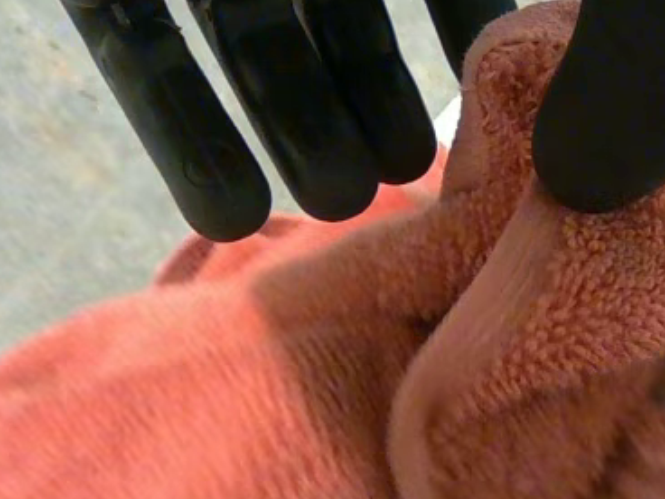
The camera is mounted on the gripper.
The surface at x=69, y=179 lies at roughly 45.0 centimeters from the camera.
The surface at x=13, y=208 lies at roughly 44.6 centimeters from the camera.
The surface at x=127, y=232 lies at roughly 46.1 centimeters from the camera.
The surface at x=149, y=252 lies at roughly 46.5 centimeters from the camera.
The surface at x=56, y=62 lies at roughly 44.1 centimeters from the camera.
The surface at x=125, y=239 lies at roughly 46.1 centimeters from the camera.
